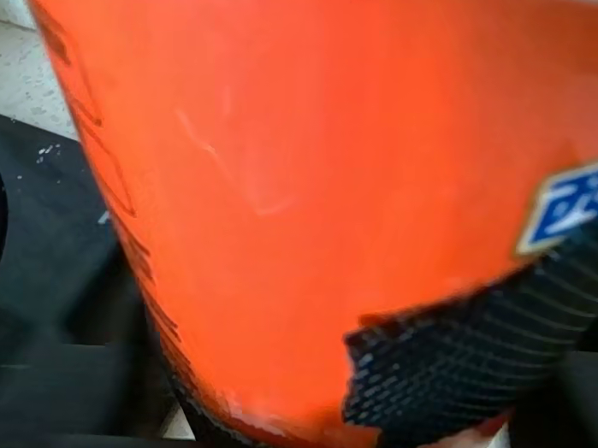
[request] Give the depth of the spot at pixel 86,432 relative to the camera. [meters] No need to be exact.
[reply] 0.06
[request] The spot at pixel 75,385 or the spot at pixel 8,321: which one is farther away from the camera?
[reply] spot at pixel 8,321
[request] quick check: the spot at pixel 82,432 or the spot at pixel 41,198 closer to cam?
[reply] spot at pixel 82,432
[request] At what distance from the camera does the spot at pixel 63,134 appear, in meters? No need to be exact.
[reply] 0.19
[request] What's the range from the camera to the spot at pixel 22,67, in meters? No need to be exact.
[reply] 0.21
